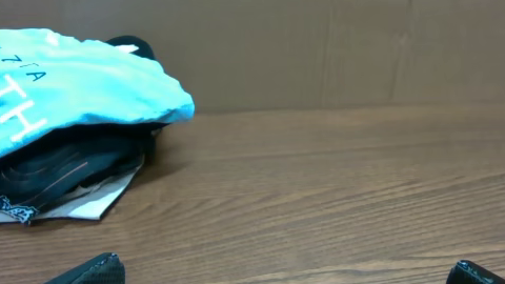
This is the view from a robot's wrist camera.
Q1. so is the blue fabric at column 40, row 82 left of the tool tip or what
True or false?
A1. True.

Q2. I need the approach-axis distance from the fingertips to the blue fabric at column 40, row 82. Measure in centimetres. Just the number.
A2. 24.5

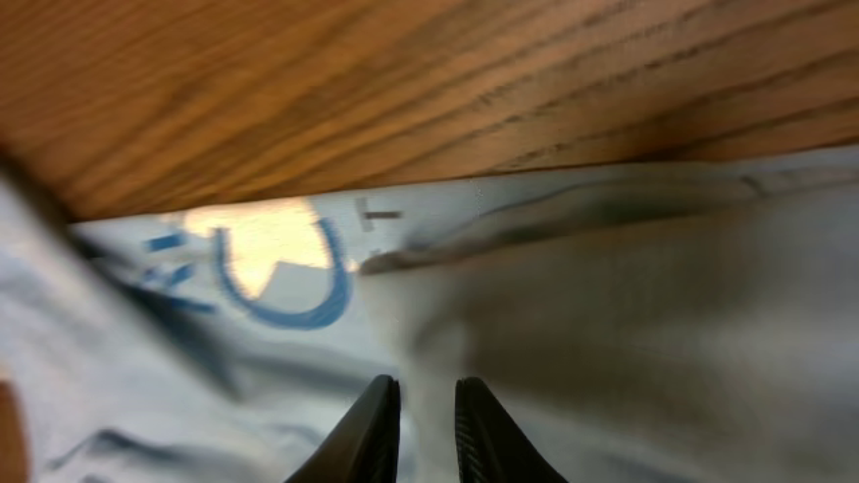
Q3. so is the cloth at column 634, row 289 left of the tool tip or what
True or false?
A3. False.

Q4. I need the approach-axis distance from the fingertips to the cloth at column 634, row 289. Measure in centimetres. Just the number.
A4. 3.3

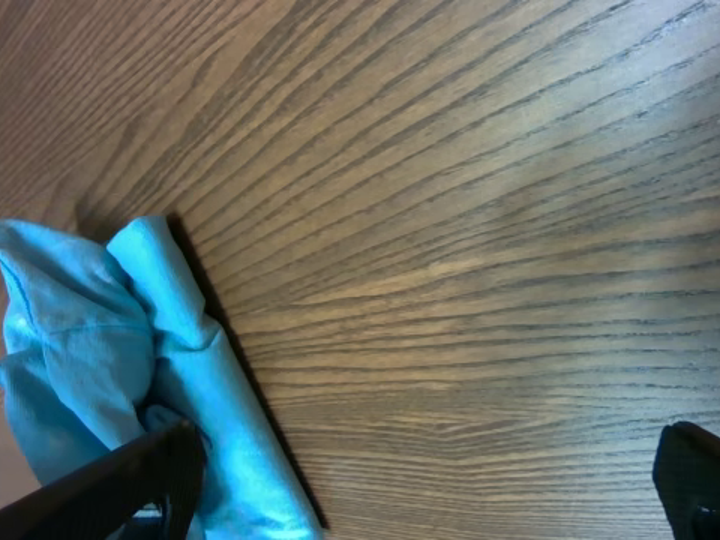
Q5. so is the cloth at column 119, row 347 left of the tool tip or what
True or false?
A5. True.

Q6. I need the approach-axis distance from the fingertips to the cloth at column 119, row 347. Measure in centimetres. Just the number.
A6. 13.8

